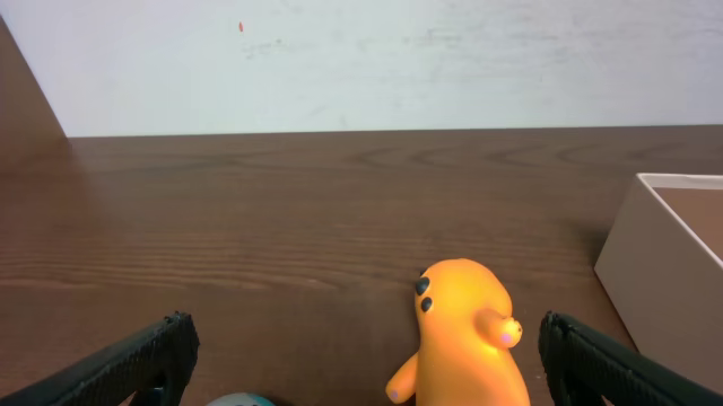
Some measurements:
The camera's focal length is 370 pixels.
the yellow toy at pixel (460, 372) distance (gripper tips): 12.5 centimetres
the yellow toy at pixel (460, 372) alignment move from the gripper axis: right: 5.2 centimetres, down: 9.4 centimetres
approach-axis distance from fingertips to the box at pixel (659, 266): 12.9 centimetres
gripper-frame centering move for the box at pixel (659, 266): right: 19.8 centimetres, down: 7.3 centimetres
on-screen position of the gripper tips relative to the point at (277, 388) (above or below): above
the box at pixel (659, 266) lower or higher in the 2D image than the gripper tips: higher
